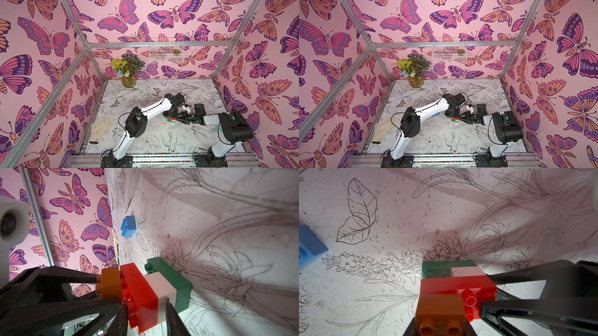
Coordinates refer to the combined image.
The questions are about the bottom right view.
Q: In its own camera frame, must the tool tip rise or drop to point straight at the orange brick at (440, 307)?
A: up
